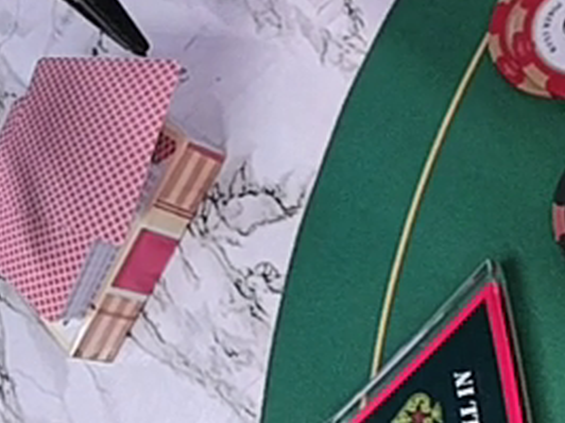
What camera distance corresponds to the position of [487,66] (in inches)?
8.18

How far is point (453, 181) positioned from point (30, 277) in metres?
0.150

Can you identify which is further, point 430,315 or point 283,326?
point 283,326

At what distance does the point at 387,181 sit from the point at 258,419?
0.084 meters

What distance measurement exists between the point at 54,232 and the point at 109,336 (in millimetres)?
44

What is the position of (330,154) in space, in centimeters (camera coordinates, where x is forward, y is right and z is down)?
(23.3, 1.5, -1.8)

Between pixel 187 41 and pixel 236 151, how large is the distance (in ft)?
0.192

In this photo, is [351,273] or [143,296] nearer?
[351,273]

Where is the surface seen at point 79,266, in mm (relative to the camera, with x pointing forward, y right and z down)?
(237, -68, 19)

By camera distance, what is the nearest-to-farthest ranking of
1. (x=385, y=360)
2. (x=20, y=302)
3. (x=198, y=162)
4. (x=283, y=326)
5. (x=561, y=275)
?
1. (x=561, y=275)
2. (x=385, y=360)
3. (x=283, y=326)
4. (x=198, y=162)
5. (x=20, y=302)

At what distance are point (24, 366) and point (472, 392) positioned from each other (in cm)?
19.9

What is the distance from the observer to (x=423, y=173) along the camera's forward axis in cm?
21.2

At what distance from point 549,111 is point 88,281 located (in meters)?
0.158

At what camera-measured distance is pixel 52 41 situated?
34.5 centimetres

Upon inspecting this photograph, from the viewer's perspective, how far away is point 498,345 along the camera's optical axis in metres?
0.183

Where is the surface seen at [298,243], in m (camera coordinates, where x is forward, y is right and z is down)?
(0.232, 0.005, 0.010)

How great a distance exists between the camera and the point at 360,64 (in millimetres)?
237

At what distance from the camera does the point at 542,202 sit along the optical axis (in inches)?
7.45

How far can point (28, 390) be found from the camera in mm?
293

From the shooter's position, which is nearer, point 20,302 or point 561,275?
point 561,275

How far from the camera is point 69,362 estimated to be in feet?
0.924

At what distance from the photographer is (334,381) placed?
212 mm

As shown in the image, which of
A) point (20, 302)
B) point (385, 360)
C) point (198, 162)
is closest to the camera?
point (385, 360)
